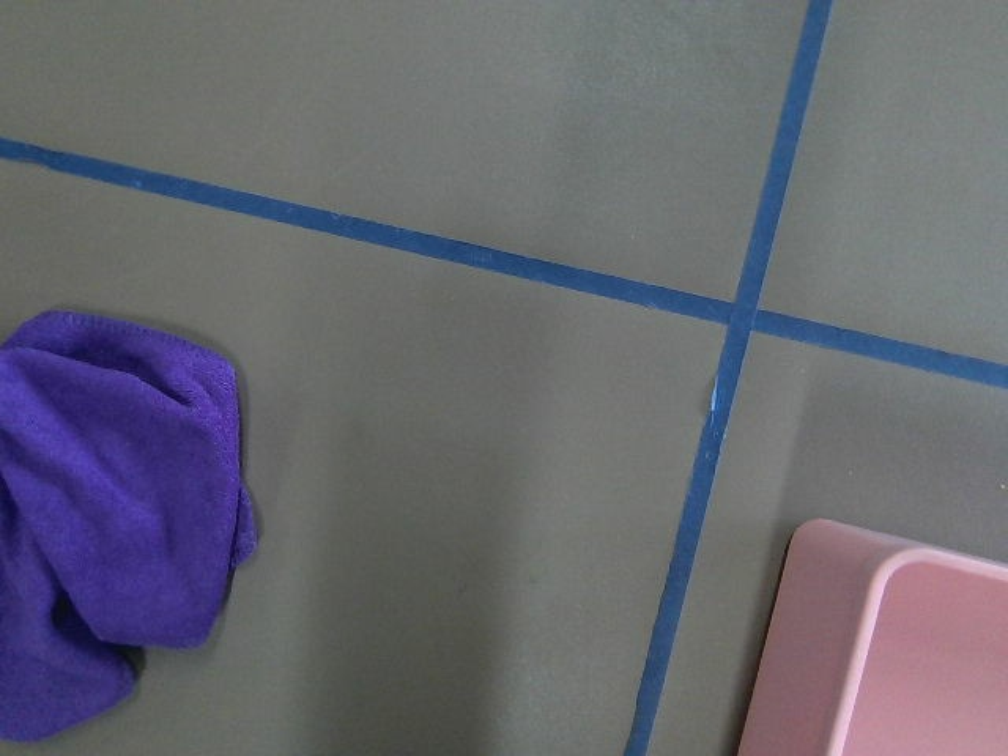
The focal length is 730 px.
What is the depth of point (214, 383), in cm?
33.0
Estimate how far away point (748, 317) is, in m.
0.326
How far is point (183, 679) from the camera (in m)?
0.346
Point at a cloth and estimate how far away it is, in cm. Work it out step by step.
Location: (128, 526)
Edges: (128, 323), (128, 693)
Span in pixels = 693 - 323 = 370 px
Actual span ≈ 17.3 cm
Depth = focal length * actual span / span in pixels = 730 * 17.3 / 370 = 34.1 cm
